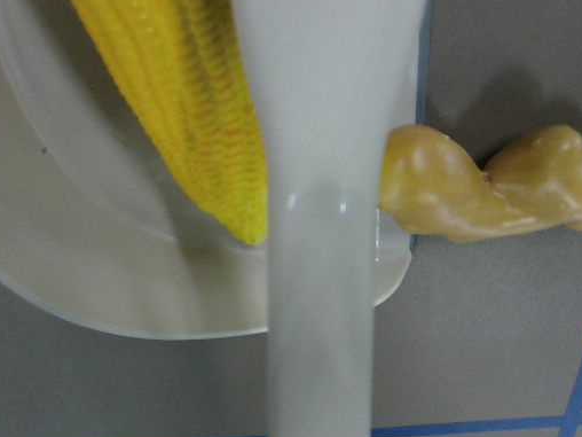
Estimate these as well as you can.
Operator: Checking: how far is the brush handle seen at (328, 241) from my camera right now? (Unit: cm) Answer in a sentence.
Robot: The camera is separated from the brush handle seen at (328, 241) by 11.0 cm.
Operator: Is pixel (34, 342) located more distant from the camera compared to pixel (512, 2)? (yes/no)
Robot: Yes.
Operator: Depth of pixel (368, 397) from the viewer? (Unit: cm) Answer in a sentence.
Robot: From the viewpoint of this photo, pixel (368, 397) is 12.2 cm away.
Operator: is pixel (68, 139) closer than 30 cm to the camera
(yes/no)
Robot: Yes.
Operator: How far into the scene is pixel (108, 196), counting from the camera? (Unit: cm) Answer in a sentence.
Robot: The depth of pixel (108, 196) is 22.4 cm.
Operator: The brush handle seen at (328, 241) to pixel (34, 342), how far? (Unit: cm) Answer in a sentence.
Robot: The actual distance between the brush handle seen at (328, 241) and pixel (34, 342) is close to 22.5 cm.
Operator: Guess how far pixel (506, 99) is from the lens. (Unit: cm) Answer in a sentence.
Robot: As far as I can tell, pixel (506, 99) is 21.8 cm from the camera.
